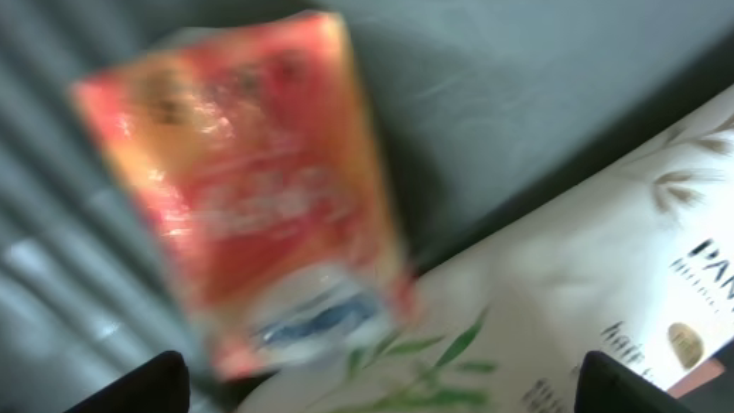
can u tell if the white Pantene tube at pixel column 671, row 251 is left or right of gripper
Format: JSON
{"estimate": "right"}

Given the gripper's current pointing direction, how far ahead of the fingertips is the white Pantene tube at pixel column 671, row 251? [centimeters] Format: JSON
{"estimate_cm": 2.0}

